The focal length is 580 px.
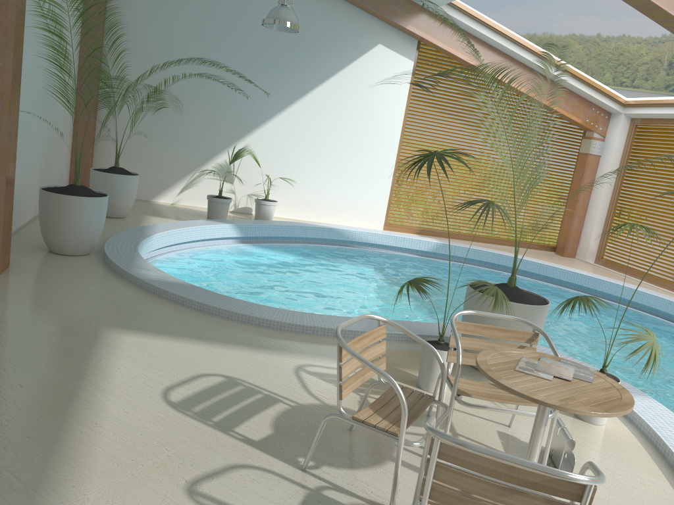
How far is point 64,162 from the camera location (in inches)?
355

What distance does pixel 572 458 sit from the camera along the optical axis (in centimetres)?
332

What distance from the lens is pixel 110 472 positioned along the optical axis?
8.60ft

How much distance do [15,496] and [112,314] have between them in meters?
2.30

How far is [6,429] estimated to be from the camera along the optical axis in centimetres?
282

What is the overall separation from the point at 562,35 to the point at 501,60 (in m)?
7.09

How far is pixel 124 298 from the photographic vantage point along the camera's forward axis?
16.4 ft

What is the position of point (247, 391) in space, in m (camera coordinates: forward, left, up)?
(3.65, 0.56, -0.87)

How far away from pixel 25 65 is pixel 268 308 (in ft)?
12.7

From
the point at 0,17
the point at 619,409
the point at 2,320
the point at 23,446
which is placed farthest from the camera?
the point at 0,17

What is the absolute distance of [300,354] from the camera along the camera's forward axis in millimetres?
4413

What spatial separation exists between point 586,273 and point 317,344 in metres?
7.10

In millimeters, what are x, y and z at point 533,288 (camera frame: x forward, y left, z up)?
(9801, -3299, -602)

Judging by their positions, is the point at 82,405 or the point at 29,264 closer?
the point at 82,405

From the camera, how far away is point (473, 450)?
1.88 m

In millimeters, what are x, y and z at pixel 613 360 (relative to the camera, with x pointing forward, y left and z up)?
(6520, -3084, -1202)

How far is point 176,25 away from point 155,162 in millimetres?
2332

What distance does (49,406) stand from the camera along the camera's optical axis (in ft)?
10.1

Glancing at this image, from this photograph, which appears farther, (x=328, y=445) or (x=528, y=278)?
(x=528, y=278)

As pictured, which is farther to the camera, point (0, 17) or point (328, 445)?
point (0, 17)

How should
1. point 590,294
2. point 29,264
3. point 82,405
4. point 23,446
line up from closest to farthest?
point 23,446
point 82,405
point 29,264
point 590,294

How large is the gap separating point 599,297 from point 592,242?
2.46 m

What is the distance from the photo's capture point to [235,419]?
3.28 meters
